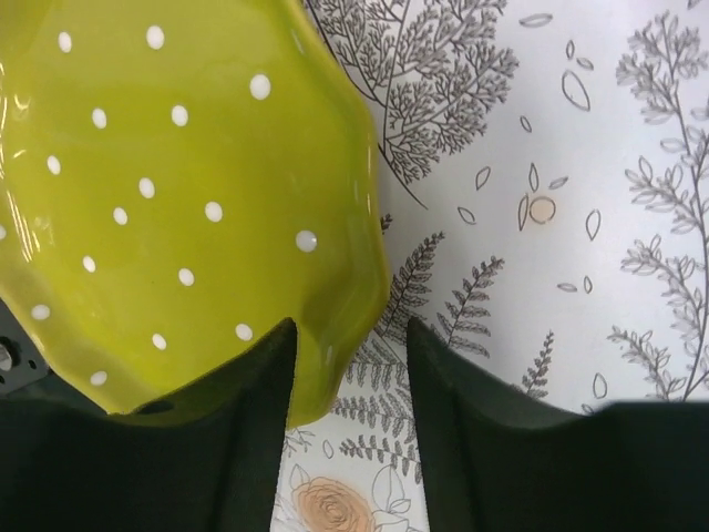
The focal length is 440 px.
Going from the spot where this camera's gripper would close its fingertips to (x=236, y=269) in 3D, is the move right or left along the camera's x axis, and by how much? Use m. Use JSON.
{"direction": "left", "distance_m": 0.042}

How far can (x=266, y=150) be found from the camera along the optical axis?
0.141 m

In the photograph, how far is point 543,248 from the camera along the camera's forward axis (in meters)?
0.128

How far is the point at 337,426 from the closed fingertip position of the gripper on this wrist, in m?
0.054

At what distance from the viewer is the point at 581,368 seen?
5.30 inches

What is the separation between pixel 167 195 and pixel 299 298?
63 millimetres

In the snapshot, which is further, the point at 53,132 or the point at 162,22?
the point at 53,132

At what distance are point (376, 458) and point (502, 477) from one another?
0.408ft

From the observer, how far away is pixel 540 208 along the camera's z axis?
0.125 meters

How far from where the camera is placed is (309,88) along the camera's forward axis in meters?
0.129

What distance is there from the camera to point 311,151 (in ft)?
0.443

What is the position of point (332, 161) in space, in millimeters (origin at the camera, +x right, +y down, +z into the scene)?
(-7, -34, 133)

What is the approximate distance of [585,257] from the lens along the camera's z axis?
124 mm

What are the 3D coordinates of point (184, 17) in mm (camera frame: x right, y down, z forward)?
(-54, -80, 137)

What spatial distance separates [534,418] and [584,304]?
76mm

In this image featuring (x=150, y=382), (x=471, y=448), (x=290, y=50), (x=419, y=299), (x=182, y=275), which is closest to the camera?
(x=471, y=448)

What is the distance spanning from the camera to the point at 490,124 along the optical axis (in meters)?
0.123

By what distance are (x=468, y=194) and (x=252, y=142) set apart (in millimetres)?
71

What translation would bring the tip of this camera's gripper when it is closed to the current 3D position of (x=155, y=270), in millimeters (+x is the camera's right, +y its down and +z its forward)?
(-80, -19, 27)

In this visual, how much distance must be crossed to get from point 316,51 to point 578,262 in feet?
0.314

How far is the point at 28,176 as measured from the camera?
0.607ft

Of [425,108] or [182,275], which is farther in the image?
[182,275]

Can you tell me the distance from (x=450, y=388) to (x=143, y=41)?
0.481 feet

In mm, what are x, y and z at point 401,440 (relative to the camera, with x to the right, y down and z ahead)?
(18, 66, 169)

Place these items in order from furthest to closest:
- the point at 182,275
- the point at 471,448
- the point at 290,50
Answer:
the point at 182,275
the point at 290,50
the point at 471,448

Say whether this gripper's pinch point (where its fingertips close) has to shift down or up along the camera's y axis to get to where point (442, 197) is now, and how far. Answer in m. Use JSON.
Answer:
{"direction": "up", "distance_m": 0.042}

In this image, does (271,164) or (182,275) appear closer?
(271,164)
